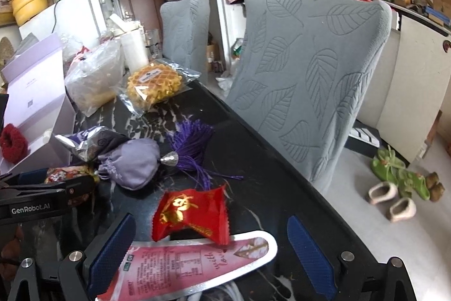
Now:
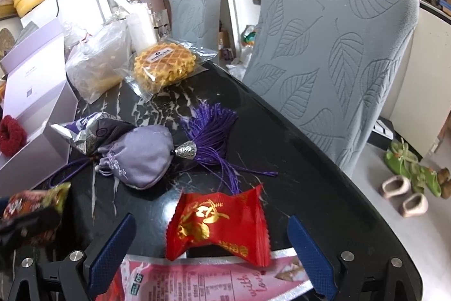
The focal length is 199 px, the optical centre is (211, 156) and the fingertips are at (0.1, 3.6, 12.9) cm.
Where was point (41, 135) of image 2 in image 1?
[47, 144]
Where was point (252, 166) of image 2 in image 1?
[223, 172]
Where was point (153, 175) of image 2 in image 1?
[143, 178]
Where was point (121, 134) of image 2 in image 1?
[118, 145]
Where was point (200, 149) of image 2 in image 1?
[181, 158]
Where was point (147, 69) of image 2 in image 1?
[139, 89]
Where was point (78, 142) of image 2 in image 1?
[80, 150]
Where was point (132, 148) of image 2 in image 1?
[127, 157]
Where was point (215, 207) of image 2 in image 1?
[187, 199]
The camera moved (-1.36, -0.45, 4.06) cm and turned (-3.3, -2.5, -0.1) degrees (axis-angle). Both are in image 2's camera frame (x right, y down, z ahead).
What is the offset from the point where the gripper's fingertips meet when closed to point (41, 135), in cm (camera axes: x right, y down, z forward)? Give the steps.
Match in image 1: (47, 144)
Lens distortion: significant, but it mostly cancels in the depth
Corrected for the turn = (47, 144) rotated by (3.3, 2.5, 0.1) degrees = (60, 133)
Shift in x = 60 - 41 = 19 px
Pixels from centre = 60 - 211 = -151 px
Depth = (focal length * move right - pixels from centre * move ahead) / shift = (199 * (-1.36) - (-151) * 4.06) / 19 = (-270.64 - (-613.06)) / 19 = 342.42 / 19 = 18.0 cm
Right of the camera ~ -21.4 cm
Down from the camera ~ -2.7 cm
From the fingertips = (right, down, depth) - fingertips = (-21.4, -2.7, 18.0) - (0.1, 3.6, 12.9) = (-21.5, -6.3, 5.1) cm
Would closing now pinch that exact spot? no
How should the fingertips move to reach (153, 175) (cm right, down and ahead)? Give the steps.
Match in image 1: (143, 178)
Lens distortion: small
Corrected for the turn = (143, 178) rotated by (3.3, 2.5, 0.1) degrees = (153, 166)
Shift in y = 166 - 175 = -9 px, too small to triangulate
Depth by eye ~ 15.6 cm
Right of the camera ~ -4.7 cm
Down from the camera ~ 1.5 cm
From the fingertips = (right, down, depth) - fingertips = (-4.7, 1.5, 15.6) - (0.1, 3.6, 12.9) = (-4.8, -2.1, 2.7) cm
Would closing now pinch that exact spot? no
